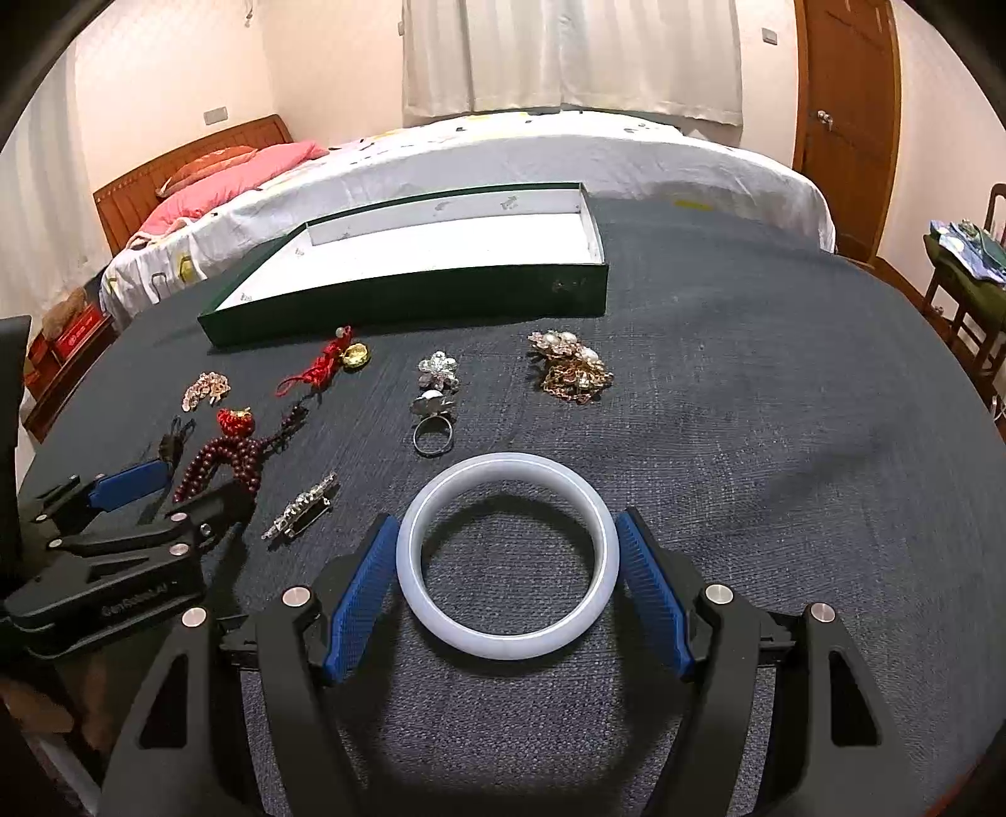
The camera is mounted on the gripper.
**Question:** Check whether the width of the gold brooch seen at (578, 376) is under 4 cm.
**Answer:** yes

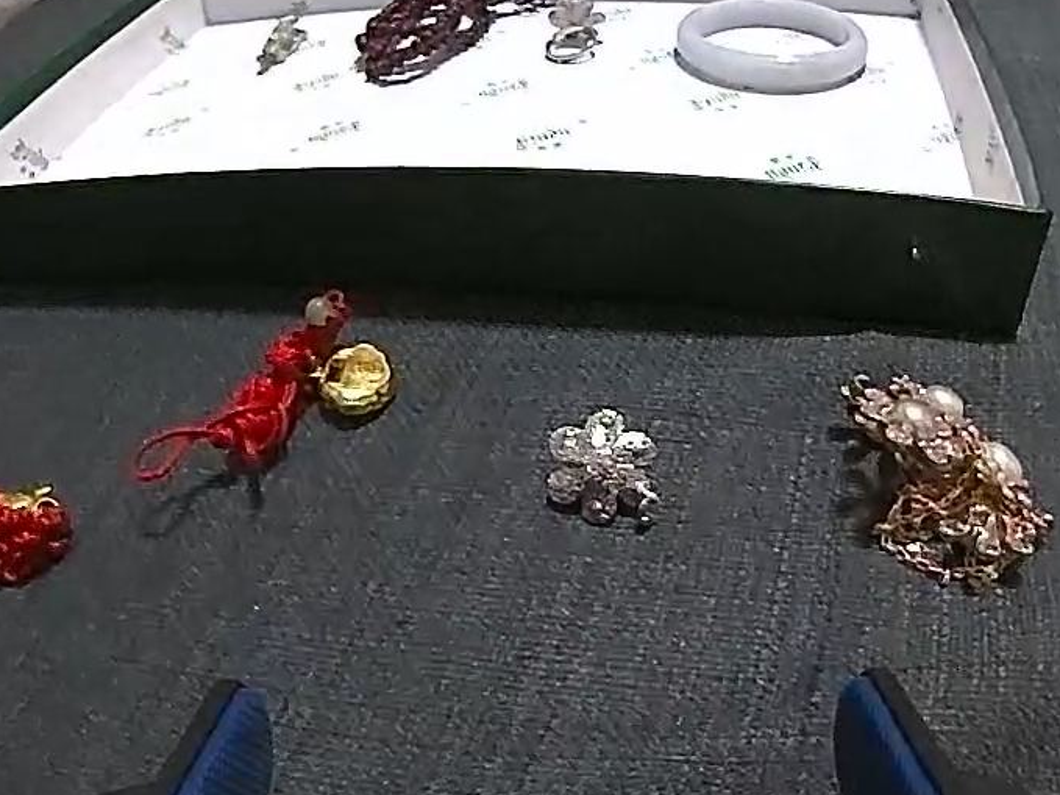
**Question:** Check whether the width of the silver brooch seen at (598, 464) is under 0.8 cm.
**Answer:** no

